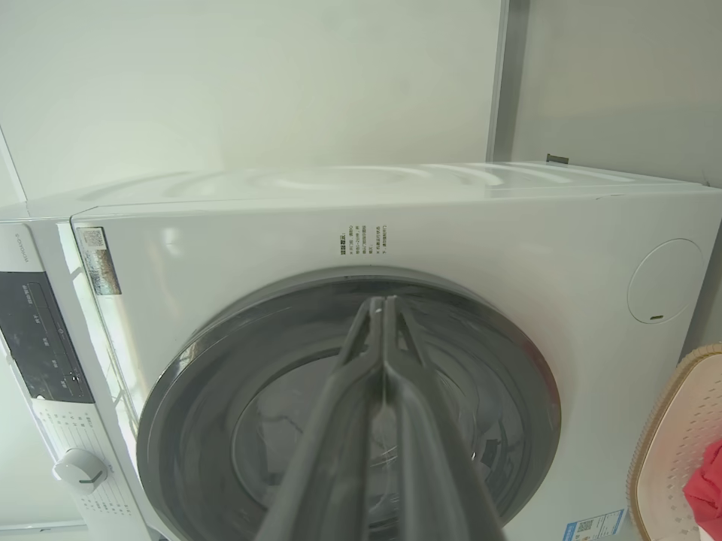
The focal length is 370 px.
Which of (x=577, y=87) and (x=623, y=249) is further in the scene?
(x=577, y=87)

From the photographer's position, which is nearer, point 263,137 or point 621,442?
point 621,442

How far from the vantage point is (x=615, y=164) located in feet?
1.95

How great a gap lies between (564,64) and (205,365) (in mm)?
838

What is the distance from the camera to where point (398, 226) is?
367mm

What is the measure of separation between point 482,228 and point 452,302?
0.269 ft

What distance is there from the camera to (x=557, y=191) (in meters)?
0.40

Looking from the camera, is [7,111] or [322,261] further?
[7,111]

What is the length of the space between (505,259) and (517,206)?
56mm

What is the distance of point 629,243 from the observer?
38.4cm

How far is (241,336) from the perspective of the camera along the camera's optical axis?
37.0cm

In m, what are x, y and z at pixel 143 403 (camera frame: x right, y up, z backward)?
(-0.236, -0.145, -0.416)

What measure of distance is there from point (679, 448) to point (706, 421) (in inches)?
1.73

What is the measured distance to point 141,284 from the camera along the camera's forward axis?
370 millimetres

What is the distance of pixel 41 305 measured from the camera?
0.43 m

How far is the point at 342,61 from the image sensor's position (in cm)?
85.3

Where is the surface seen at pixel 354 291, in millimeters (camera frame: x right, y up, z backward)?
(-6, -20, -362)

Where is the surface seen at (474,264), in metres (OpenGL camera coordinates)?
(0.119, 0.006, -0.381)

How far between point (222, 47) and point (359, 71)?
0.29 meters

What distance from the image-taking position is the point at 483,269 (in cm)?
38.3

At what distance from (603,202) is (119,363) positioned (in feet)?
1.74
